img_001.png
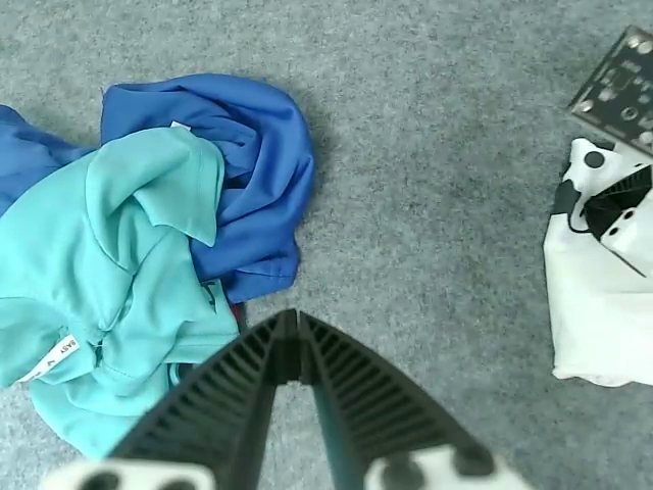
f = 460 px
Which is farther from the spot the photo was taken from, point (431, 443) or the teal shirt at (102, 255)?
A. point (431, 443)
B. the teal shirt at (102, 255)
B
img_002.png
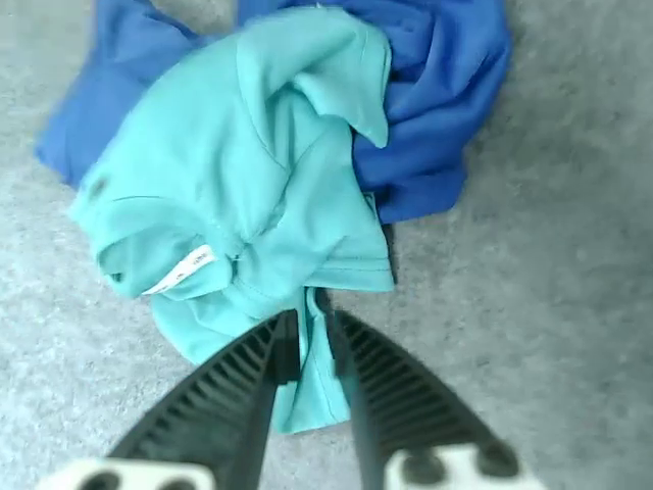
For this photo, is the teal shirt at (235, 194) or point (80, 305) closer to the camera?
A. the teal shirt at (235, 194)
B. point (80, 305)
A
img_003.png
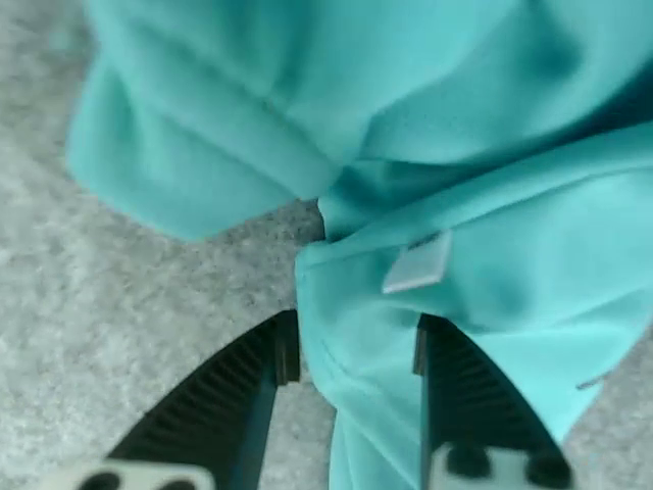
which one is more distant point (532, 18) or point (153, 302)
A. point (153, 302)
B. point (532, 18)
A
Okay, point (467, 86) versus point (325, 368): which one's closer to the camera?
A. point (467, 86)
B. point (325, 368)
A
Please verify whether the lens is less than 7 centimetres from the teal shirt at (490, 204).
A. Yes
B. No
B
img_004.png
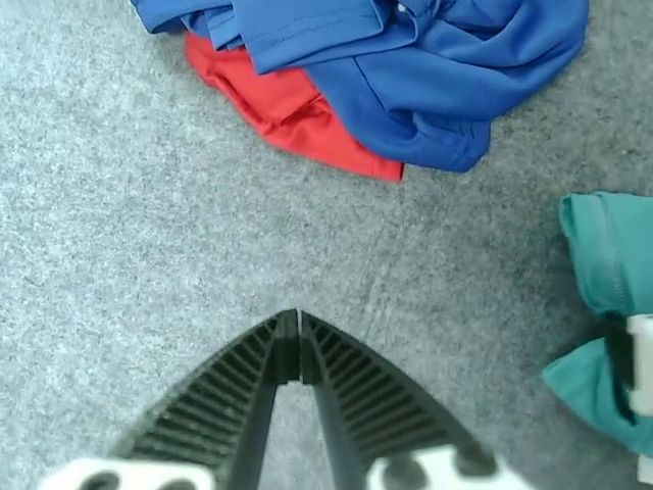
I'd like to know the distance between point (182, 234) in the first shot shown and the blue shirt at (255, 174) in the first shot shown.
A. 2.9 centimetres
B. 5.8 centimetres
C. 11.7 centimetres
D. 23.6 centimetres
B
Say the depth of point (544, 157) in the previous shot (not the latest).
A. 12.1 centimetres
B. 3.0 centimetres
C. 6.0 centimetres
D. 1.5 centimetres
A
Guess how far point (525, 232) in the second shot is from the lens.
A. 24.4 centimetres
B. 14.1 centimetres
A
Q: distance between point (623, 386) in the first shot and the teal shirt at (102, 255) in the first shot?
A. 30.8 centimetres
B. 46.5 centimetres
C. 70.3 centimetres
A
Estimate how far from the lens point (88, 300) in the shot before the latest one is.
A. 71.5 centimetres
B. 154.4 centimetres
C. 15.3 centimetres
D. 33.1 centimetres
C
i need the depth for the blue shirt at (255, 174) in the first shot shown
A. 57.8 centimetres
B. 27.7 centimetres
B
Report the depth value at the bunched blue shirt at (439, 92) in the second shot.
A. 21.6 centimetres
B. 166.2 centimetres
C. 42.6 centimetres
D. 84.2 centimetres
A
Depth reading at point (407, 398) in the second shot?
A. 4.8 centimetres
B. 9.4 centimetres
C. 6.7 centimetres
B
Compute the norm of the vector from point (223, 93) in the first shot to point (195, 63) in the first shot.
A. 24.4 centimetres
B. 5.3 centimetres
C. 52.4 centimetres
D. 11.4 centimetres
B
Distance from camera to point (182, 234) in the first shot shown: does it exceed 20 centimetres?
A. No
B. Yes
B
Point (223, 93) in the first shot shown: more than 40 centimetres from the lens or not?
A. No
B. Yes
A
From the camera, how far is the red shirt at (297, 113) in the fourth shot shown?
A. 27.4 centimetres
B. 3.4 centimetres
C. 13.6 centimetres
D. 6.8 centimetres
A
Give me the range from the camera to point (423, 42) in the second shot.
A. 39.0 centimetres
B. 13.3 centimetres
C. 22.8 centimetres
C
